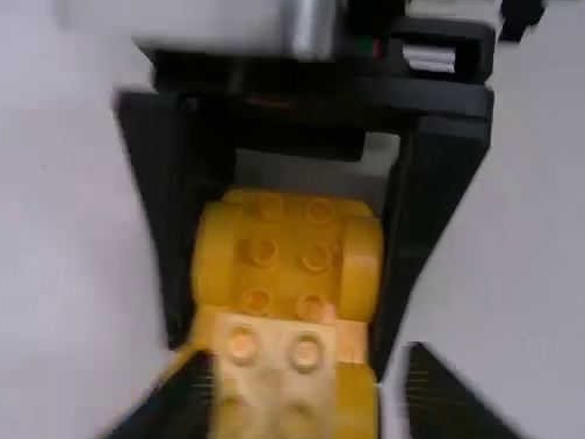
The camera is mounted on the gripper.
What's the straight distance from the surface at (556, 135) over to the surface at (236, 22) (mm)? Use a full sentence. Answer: The Euclidean distance from the surface at (556, 135) to the surface at (236, 22) measures 186mm.
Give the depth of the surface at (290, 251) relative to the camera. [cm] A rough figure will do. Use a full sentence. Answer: The camera sees the surface at (290, 251) at a depth of 15cm.
